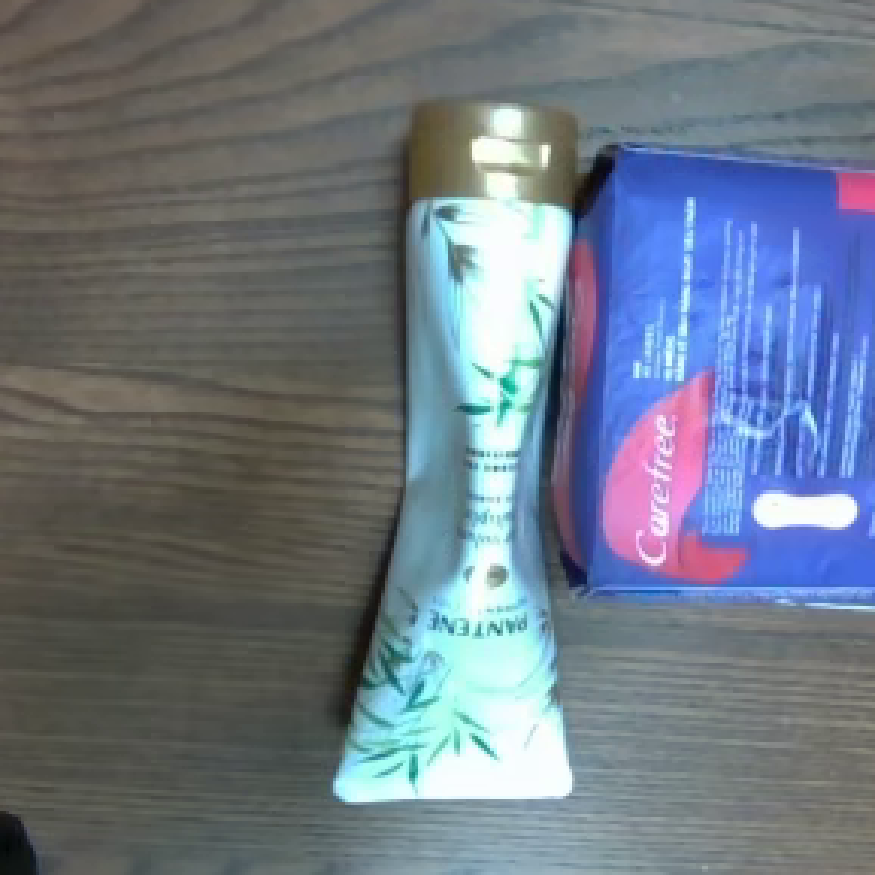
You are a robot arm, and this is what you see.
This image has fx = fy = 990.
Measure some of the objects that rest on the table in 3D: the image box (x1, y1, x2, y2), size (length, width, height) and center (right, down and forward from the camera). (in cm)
1. white Pantene tube: [336, 103, 578, 802]; [20.4, 6.8, 5.1]; [1.4, 1.3, 29.6] cm

